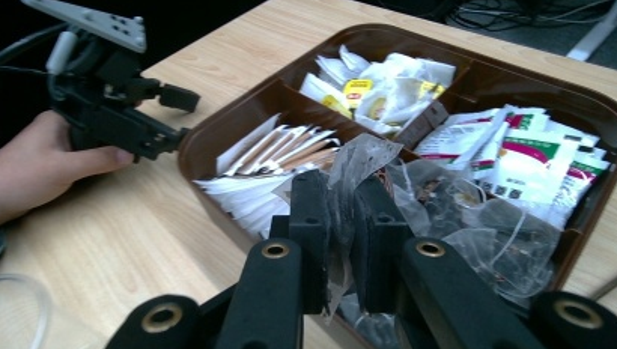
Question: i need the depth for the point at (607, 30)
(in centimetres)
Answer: approx. 141.6 centimetres

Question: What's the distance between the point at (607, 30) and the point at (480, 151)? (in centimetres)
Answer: approx. 176.4 centimetres

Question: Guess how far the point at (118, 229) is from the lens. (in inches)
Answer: approx. 11.2 inches

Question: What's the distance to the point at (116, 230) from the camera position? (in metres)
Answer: approx. 0.282 metres

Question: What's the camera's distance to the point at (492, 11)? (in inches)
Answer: approx. 64.3 inches

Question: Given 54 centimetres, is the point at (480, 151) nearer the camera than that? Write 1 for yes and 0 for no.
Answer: 1

